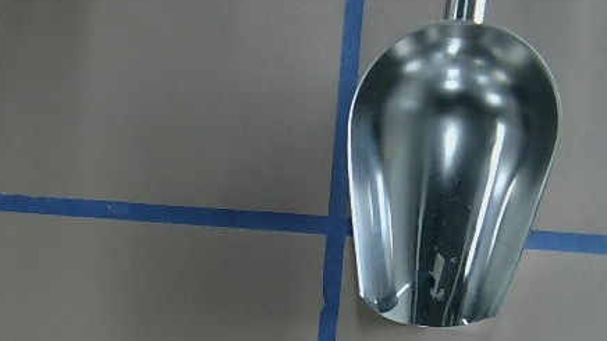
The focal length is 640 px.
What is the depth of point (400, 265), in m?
0.33
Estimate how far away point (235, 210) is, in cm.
35.3
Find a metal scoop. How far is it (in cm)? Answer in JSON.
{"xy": [455, 109], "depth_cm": 30.7}
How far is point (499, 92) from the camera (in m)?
0.30
